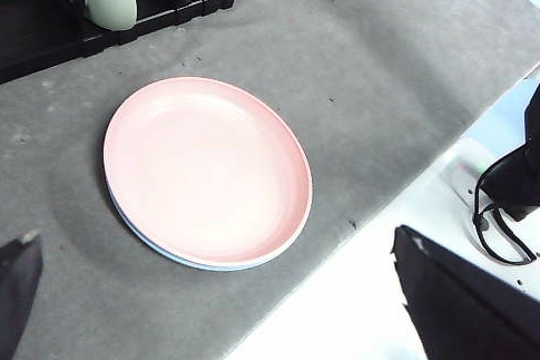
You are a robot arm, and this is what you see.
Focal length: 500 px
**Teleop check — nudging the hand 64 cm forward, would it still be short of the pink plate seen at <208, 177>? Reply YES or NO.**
NO

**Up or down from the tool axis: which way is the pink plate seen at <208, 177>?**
Down

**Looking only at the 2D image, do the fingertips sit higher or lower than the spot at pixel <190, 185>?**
Lower

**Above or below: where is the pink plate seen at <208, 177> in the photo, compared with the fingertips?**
Above

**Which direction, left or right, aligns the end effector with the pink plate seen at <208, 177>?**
Left

